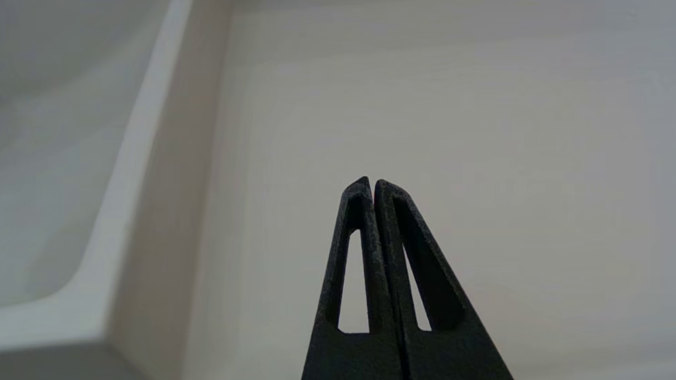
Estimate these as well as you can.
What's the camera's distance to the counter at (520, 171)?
Looks like 0.239 m.
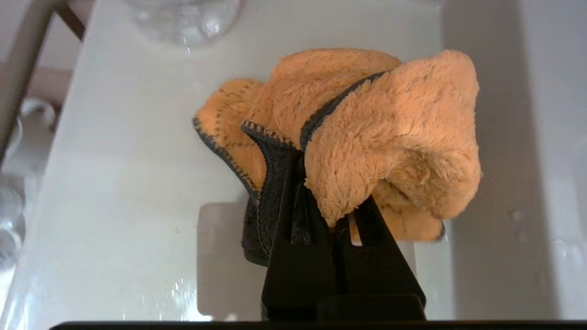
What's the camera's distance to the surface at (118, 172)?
Looks like 0.163 m.
